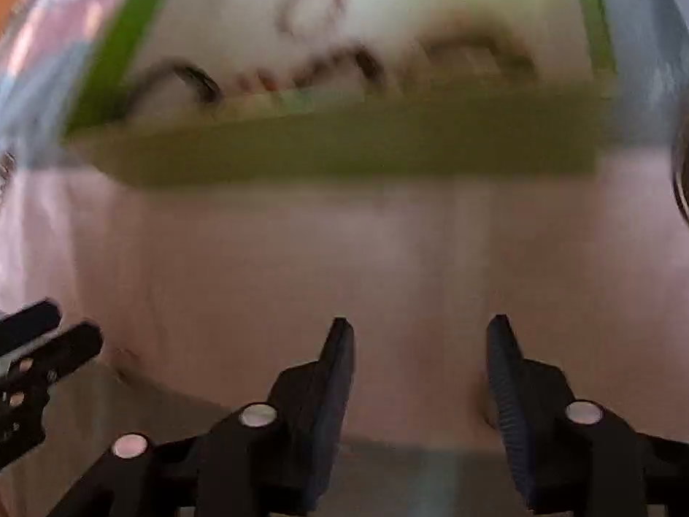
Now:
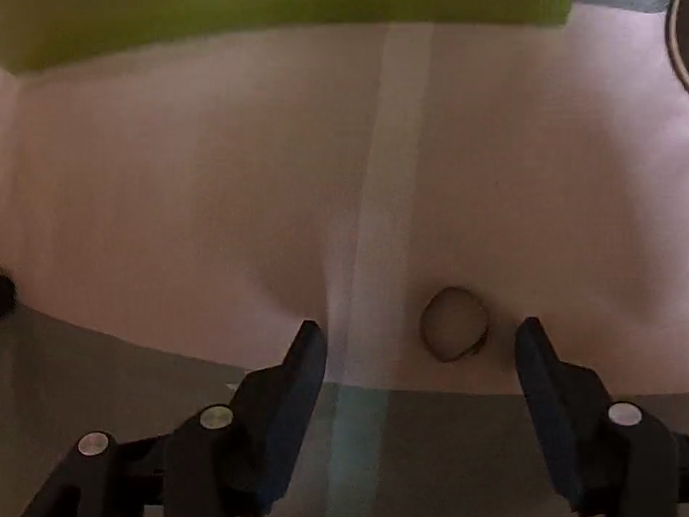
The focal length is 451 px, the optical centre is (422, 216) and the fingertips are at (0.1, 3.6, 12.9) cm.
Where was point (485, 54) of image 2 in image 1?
[525, 204]
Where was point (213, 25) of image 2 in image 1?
[306, 177]
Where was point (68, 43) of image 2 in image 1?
[180, 176]
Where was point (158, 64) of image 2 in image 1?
[261, 201]
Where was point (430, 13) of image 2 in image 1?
[479, 168]
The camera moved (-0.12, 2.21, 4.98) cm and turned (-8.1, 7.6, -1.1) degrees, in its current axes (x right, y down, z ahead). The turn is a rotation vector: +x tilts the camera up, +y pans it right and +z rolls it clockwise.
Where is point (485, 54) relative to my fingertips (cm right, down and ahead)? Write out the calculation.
Same point in image 1: (525, 204)
Lens distortion: too large to triangulate
Depth by eye ≈ 14.1 cm
Right of the camera ≈ 2.1 cm
Down from the camera ≈ -5.4 cm
Offset = (right, down, depth) - fingertips = (2.1, -5.4, 14.1) - (0.1, 3.6, 12.9) = (2.0, -9.0, 1.2) cm
Between the fingers? no
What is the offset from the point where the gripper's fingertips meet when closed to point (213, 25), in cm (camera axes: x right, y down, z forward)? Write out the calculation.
Same point in image 1: (306, 177)
Lens distortion: too large to triangulate
Depth by eye ≈ 14.4 cm
Right of the camera ≈ -7.8 cm
Down from the camera ≈ -7.1 cm
Offset = (right, down, depth) - fingertips = (-7.8, -7.1, 14.4) - (0.1, 3.6, 12.9) = (-7.9, -10.7, 1.5) cm
Between the fingers? no
